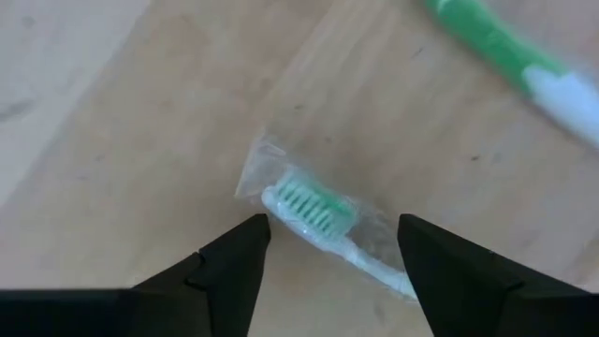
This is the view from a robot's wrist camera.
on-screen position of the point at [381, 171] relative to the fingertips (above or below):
Above.
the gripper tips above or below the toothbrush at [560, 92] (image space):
Below.
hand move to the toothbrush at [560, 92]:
Right 0.076 metres, up 0.046 metres and forward 0.007 metres.
